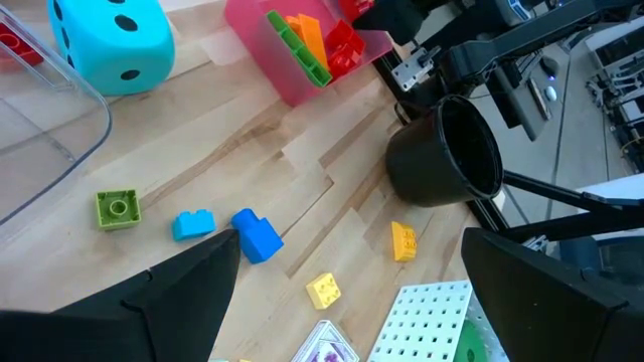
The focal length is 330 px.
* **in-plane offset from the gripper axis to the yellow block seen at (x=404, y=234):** right by 4.5 in, down by 7.8 in
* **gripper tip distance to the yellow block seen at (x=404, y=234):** 17.0 in
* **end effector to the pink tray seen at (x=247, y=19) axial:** 15.0 in
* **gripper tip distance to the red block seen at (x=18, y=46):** 13.8 in
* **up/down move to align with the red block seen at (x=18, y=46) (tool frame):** up by 2.8 in
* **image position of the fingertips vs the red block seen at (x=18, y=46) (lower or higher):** lower
